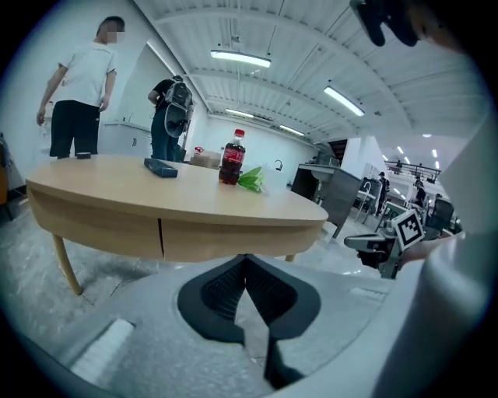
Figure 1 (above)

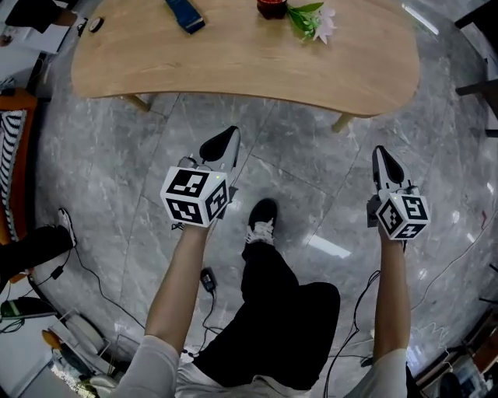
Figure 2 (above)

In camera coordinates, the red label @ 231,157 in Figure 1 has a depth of 0.31 m.
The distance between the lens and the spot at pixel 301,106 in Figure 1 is 3.14 m.
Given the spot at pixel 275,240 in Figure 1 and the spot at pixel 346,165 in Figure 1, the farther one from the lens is the spot at pixel 346,165 in Figure 1.
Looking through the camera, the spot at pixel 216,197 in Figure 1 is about 0.21 m away.
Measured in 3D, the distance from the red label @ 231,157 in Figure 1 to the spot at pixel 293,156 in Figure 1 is 6.01 m.
